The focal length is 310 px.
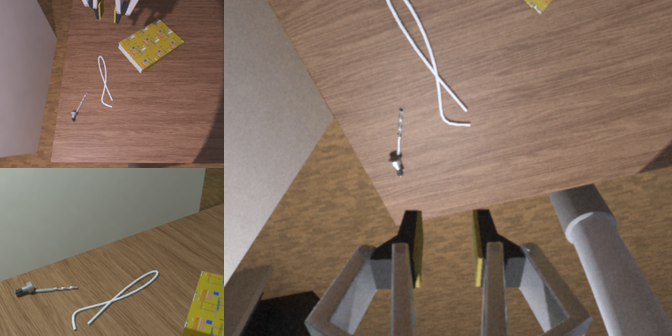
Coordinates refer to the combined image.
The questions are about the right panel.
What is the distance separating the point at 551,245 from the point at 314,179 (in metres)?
1.209

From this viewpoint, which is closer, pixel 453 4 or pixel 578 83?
pixel 453 4

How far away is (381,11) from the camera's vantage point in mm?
357

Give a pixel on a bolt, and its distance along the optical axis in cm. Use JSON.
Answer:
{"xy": [397, 163], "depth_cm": 46.2}

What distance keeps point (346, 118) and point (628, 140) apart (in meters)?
0.419

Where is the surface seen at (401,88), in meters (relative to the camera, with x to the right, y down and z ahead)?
(-0.062, -0.107, 0.411)

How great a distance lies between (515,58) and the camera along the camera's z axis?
38.9 cm

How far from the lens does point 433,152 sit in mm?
472

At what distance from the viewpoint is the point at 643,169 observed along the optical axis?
0.493 meters

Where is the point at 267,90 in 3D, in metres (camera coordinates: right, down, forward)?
(-0.496, -0.215, 0.839)

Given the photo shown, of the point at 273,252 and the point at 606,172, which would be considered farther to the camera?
the point at 273,252

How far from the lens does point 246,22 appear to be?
32.39 inches

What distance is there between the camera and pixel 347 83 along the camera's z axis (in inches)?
16.01

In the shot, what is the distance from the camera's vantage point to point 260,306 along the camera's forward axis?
1852 millimetres

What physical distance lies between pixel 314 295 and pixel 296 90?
4.490ft

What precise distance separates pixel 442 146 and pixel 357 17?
0.204m

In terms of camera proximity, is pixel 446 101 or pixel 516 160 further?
pixel 516 160

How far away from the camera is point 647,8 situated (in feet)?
1.169
